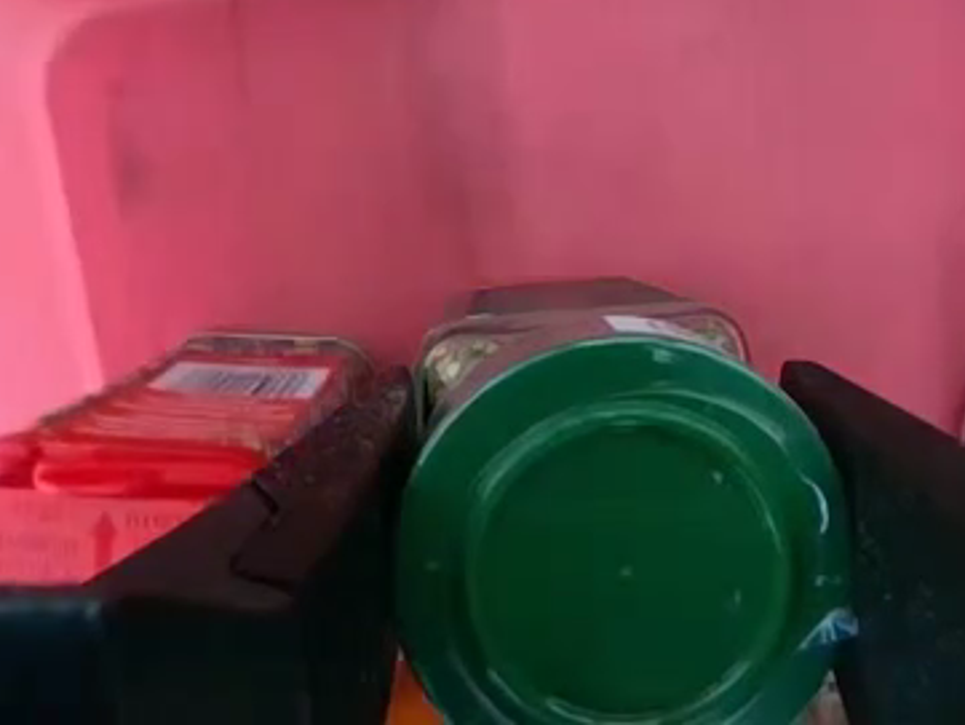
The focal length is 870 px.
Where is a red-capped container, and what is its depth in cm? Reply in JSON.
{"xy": [70, 493], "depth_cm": 10.9}
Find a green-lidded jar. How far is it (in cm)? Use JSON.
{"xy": [624, 563], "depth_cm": 8.0}
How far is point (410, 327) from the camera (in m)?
0.188
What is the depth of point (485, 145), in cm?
18.5
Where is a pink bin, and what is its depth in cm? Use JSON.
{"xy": [838, 44], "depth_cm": 18.3}
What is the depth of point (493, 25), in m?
0.182
